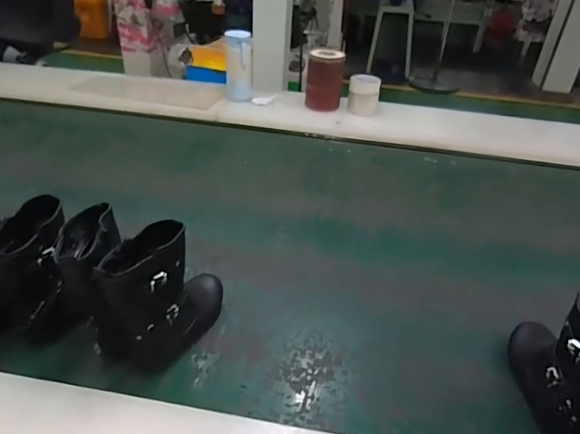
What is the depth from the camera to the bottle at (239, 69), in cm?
124.6
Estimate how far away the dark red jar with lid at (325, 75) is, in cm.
121.9
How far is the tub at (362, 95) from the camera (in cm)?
125.6
